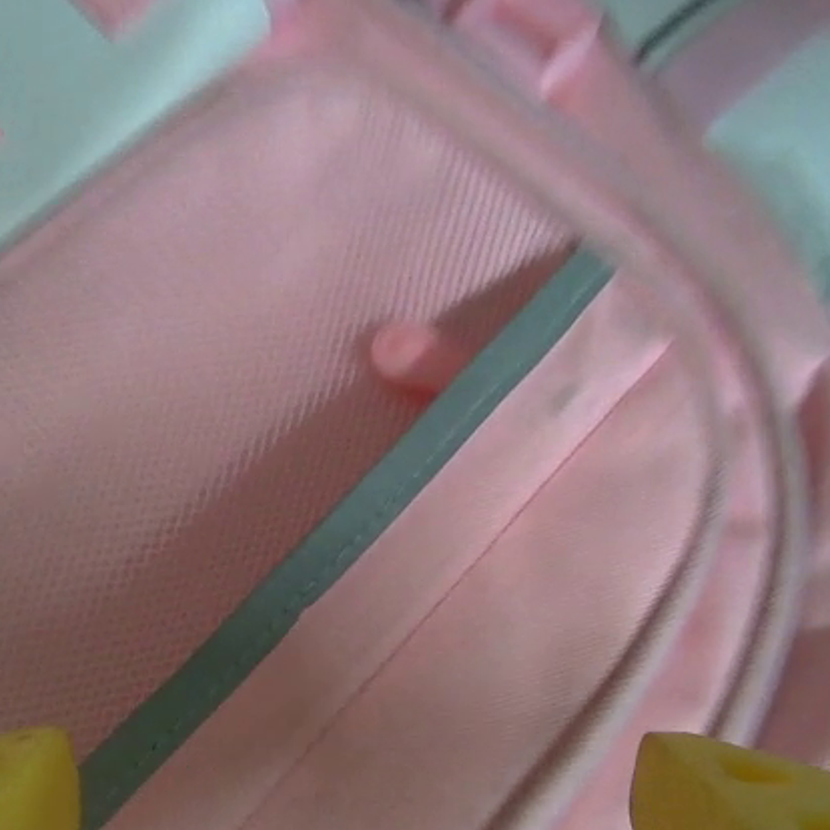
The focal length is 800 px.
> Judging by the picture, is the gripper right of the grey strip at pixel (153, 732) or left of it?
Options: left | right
right
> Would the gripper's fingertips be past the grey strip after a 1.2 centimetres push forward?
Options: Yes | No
No
